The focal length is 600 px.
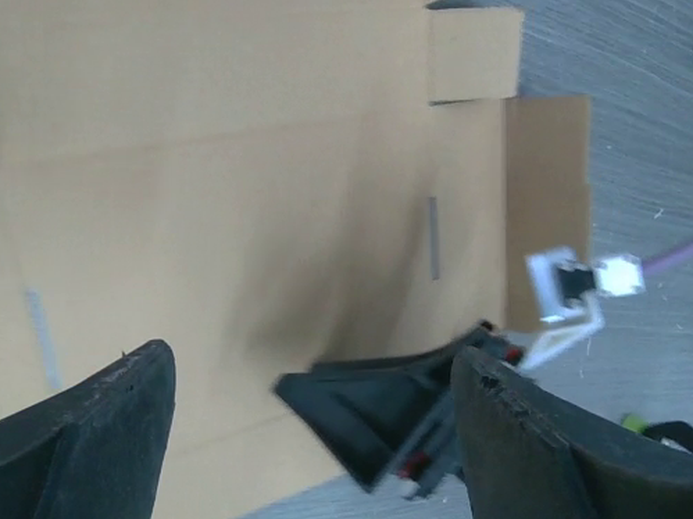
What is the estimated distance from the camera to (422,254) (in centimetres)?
42.0

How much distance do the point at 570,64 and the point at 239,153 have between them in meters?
0.270

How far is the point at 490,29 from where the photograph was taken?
0.387 m

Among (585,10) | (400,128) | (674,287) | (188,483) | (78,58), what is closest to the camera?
(78,58)

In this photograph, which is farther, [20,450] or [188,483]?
[188,483]

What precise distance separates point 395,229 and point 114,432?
31.4 centimetres

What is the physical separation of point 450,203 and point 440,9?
12.5 cm

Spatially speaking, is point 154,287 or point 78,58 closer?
point 78,58

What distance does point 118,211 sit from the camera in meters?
0.308

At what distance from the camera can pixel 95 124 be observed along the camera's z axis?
294 millimetres

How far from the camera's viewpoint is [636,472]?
0.222 ft

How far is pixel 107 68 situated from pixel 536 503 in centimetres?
28.2

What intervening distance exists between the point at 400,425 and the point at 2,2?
0.899 ft

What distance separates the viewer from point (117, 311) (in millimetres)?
318

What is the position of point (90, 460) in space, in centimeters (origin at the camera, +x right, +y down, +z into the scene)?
(-4.0, 3.2, 9.2)

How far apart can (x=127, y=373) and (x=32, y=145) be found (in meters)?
0.212

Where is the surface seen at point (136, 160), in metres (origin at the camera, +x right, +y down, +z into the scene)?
(-0.109, -0.051, 0.308)

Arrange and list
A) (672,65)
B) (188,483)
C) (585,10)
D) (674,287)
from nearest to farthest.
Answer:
(188,483) → (585,10) → (672,65) → (674,287)

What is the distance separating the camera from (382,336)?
1.366 ft

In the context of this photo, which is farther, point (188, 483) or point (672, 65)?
point (672, 65)

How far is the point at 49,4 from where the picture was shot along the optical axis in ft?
0.899

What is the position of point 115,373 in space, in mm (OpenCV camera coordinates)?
(-46, 23, 116)

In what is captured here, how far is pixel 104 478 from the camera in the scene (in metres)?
0.098
